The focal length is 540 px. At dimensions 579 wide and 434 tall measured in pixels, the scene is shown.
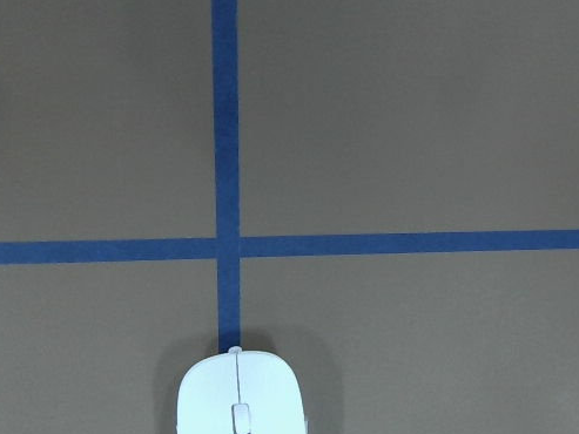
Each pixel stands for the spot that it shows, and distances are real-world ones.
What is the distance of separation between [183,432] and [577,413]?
0.673 ft

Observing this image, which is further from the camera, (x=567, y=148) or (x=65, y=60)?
(x=567, y=148)

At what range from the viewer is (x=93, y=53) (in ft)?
0.697

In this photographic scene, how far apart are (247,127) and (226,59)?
0.093 ft

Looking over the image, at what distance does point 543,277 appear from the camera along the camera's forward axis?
10.27 inches

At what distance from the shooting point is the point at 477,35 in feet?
0.734

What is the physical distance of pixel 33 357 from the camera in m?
0.248

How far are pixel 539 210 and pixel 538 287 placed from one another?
0.040 meters

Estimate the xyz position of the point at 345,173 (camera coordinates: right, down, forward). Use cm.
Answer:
(2.5, -1.9, 23.7)

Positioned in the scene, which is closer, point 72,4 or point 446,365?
point 72,4

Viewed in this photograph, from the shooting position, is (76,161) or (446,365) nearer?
(76,161)

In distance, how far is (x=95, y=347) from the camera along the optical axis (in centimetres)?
25.0

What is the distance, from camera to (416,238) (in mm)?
248

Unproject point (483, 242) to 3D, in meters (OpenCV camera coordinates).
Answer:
(0.091, 0.012, 0.252)

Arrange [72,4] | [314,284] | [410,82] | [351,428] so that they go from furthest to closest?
[351,428] > [314,284] > [410,82] > [72,4]

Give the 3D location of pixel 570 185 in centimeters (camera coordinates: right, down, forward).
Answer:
(13.2, -1.5, 24.8)

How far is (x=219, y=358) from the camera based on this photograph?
0.245 m

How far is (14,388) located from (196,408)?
8.2 cm

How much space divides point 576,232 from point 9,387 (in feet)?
0.886

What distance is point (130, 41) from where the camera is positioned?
0.697ft

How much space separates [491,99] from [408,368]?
0.135 meters

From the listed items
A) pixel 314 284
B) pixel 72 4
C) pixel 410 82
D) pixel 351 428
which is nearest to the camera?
pixel 72 4

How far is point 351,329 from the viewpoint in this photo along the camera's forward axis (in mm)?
259
